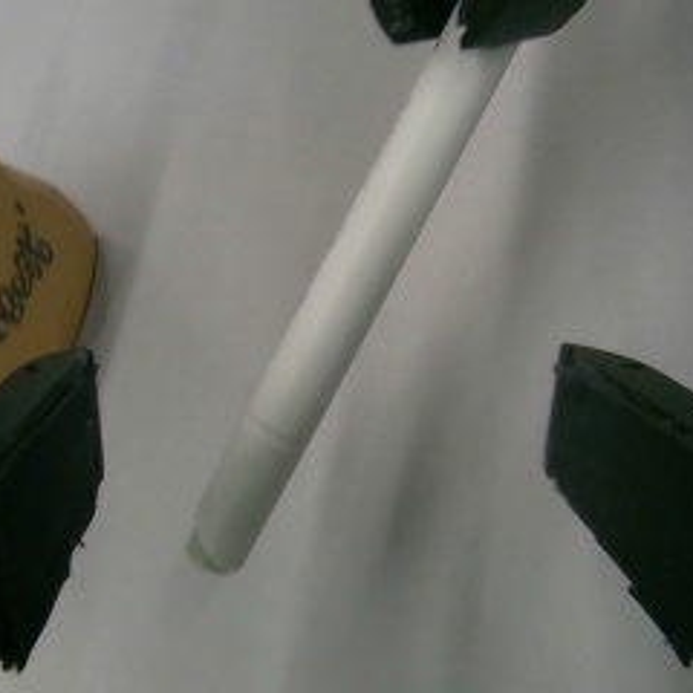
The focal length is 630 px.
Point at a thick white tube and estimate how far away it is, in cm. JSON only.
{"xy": [460, 76], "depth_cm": 10.1}
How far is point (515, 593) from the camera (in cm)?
13.0
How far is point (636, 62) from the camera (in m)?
0.159
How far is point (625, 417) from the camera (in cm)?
7.7
